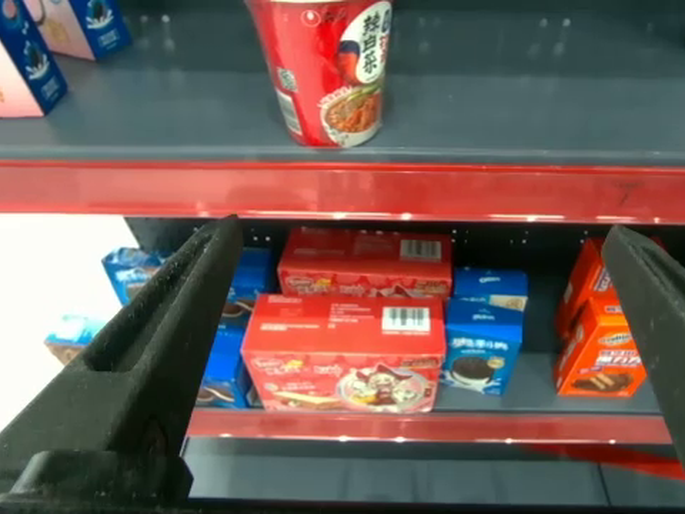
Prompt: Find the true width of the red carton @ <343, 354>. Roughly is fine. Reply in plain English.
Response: The estimated width of the red carton @ <343, 354> is 143 millimeters.

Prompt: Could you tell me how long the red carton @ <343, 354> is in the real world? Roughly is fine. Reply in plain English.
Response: In real life, the red carton @ <343, 354> is about 222 millimeters long.

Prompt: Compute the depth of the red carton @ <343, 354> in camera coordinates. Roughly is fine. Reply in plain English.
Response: The distance between the lens and the red carton @ <343, 354> is 516 millimeters.

